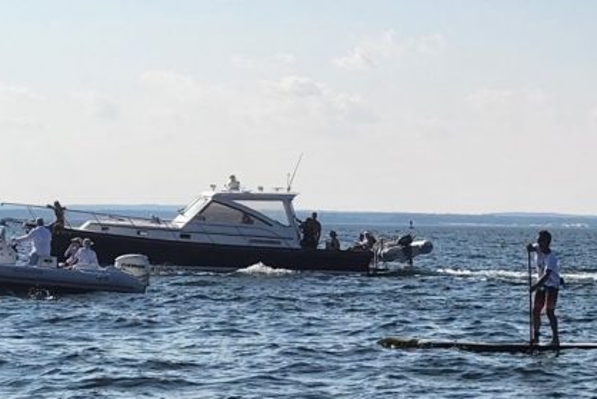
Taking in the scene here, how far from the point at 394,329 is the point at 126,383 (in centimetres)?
1146

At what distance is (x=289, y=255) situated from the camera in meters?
50.1

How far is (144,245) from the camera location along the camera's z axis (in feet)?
159

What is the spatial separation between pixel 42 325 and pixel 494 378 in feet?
38.0

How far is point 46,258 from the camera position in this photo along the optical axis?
37.2 m

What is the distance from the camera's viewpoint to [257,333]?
2972 cm

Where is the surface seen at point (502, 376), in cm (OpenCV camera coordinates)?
(305, 267, 2227)

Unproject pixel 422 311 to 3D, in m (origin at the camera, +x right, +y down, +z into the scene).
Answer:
(3.11, 2.82, 37.63)

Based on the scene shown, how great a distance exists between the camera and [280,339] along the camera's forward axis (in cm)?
2848

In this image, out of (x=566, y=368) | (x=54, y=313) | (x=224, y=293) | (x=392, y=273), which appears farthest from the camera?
(x=392, y=273)

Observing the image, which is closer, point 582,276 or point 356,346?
point 356,346

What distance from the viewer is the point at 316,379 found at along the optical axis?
21887 millimetres

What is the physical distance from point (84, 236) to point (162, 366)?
2276cm

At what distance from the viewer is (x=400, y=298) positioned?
140 ft

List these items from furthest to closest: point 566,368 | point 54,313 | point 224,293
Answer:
point 224,293
point 54,313
point 566,368

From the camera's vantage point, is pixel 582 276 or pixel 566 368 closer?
pixel 566 368

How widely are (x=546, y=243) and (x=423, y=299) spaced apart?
1794 centimetres

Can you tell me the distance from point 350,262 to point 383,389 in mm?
31484

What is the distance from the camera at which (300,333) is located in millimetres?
29882

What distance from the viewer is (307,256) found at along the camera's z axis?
50.6 m

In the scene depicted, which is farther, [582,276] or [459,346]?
[582,276]

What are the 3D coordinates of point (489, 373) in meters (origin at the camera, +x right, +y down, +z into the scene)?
(2.91, 2.67, 22.67)

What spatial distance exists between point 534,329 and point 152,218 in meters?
27.5
